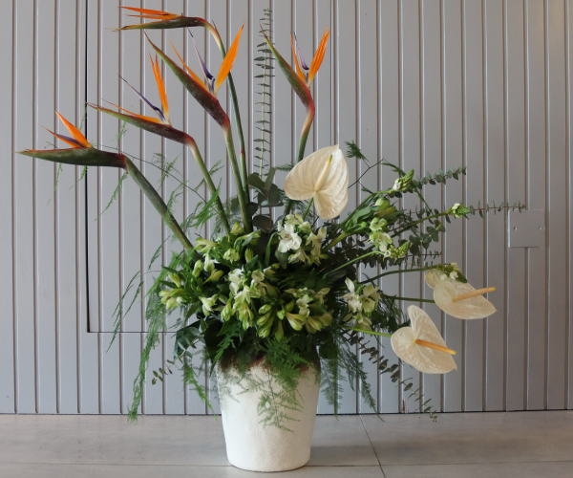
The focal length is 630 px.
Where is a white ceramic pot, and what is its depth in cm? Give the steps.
Position in the image: (259, 434)
Endpoints: (219, 367), (300, 467)
Size in the image = sqrt((300 - 219)^2 + (467 - 367)^2) = 129 px
Actual size: about 23.1 cm
Depth = focal length * actual size / size in the image = 630 * 23.1 / 129 = 112.8 cm
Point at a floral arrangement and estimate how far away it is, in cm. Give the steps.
Position in the image: (285, 248)
Endpoints: (124, 7), (430, 408)
Size in the image = sqrt((430 - 124)^2 + (408 - 7)^2) = 504 px
Actual size: about 87.9 cm
Depth = focal length * actual size / size in the image = 630 * 87.9 / 504 = 109.9 cm
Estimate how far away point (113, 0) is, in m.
1.499
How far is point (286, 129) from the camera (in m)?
1.501
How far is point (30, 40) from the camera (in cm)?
150.5
